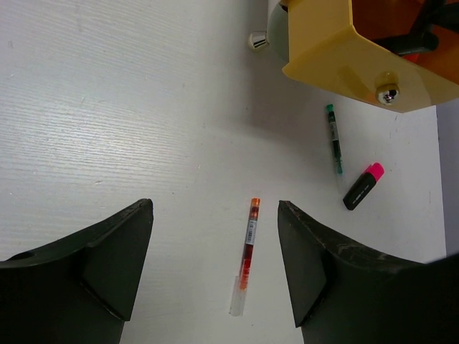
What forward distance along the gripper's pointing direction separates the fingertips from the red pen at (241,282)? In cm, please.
3.2 cm
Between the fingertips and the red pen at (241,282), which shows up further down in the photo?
The red pen at (241,282)
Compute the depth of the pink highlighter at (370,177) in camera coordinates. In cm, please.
46.5 cm
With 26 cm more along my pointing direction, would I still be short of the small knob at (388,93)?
No
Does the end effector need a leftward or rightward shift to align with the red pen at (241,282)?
Right
